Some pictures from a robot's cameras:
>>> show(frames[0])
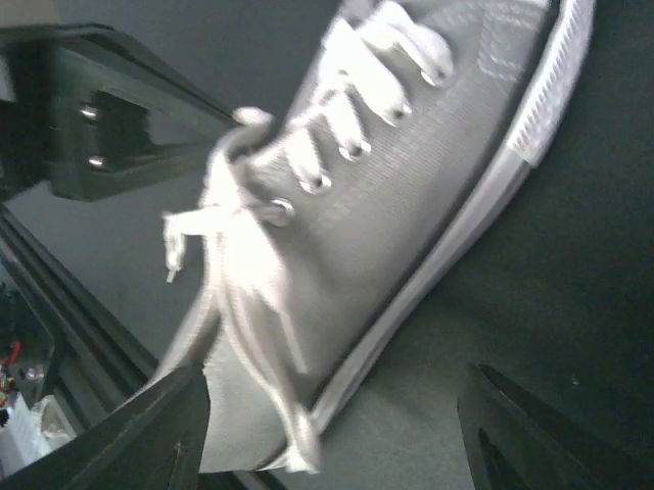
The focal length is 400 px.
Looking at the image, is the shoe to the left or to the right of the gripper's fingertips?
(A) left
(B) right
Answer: B
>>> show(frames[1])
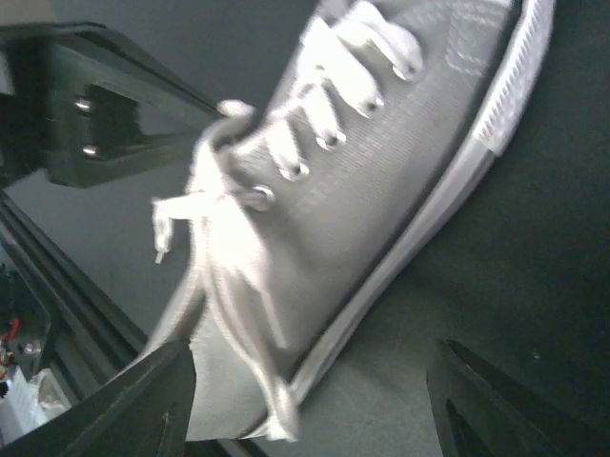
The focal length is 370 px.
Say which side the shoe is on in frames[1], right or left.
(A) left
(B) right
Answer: B
